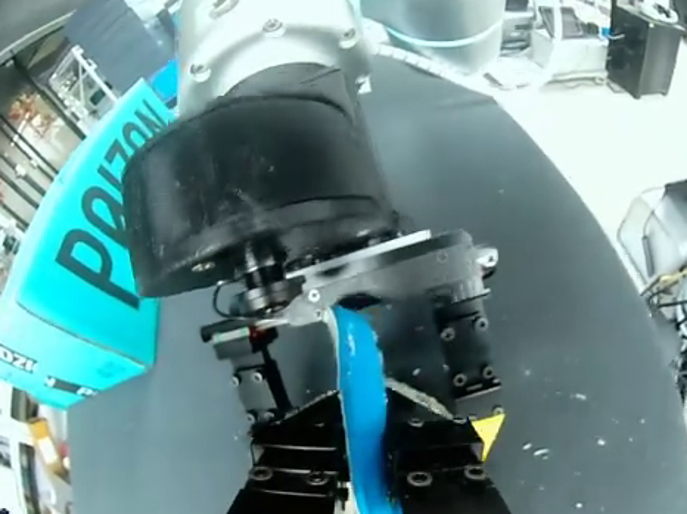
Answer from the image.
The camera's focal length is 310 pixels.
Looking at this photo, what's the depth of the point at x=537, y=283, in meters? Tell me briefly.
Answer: The point at x=537, y=283 has a depth from the camera of 0.16 meters.
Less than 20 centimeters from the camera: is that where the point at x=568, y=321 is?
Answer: yes
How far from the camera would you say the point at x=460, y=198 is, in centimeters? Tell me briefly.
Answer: The point at x=460, y=198 is at a depth of 21 centimeters.
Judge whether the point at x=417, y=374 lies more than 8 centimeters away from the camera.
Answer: yes
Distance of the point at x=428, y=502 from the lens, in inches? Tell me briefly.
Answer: The point at x=428, y=502 lies at roughly 2 inches from the camera.
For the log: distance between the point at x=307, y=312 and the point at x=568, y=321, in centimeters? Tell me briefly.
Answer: The distance from the point at x=307, y=312 to the point at x=568, y=321 is 15 centimeters.
